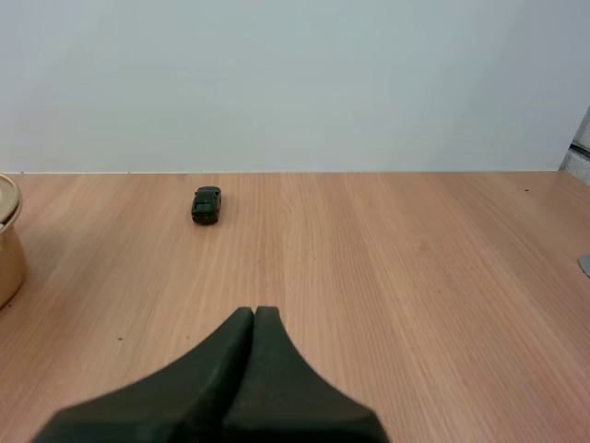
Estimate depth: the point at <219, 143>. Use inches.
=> 18.1 in
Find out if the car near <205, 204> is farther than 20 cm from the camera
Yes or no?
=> Yes
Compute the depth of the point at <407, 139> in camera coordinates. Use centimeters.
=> 47.3 cm
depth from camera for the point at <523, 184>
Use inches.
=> 18.9 in
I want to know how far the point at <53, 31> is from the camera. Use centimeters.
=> 37.5 cm
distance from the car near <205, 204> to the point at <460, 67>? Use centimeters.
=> 34.0 cm
